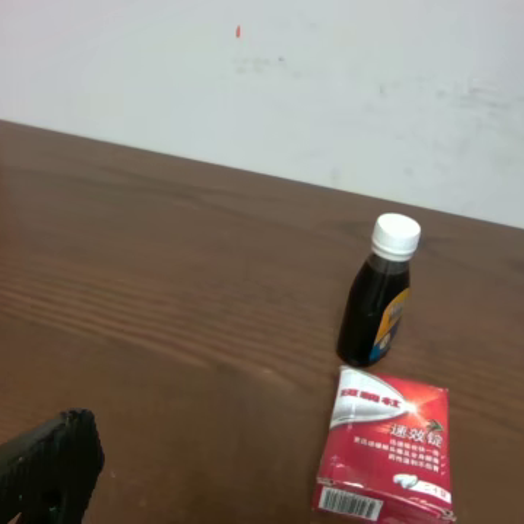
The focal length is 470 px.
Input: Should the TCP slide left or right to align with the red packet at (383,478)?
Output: Right
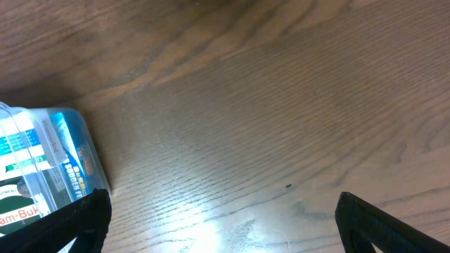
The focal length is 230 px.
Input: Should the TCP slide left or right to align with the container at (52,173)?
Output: Left
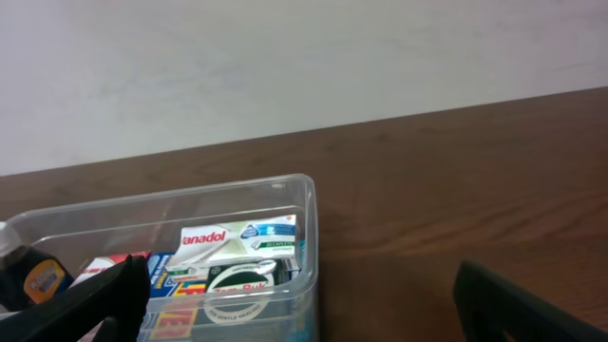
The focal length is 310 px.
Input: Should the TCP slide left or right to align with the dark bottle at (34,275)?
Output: Left
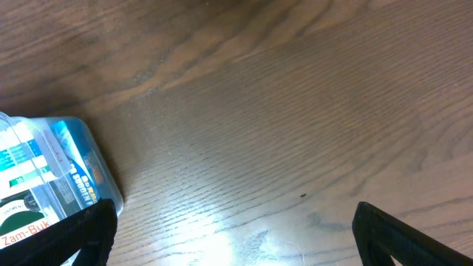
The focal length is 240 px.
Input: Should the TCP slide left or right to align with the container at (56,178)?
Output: Left
